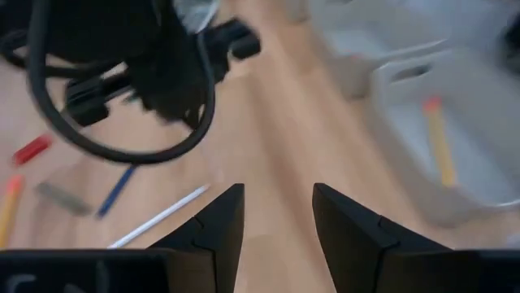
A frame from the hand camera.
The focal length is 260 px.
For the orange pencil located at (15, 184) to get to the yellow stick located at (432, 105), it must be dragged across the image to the right.
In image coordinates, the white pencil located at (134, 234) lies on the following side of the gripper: left.
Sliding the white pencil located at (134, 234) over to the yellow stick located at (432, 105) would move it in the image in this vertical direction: up.
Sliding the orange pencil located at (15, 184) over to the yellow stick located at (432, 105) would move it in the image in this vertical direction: up.
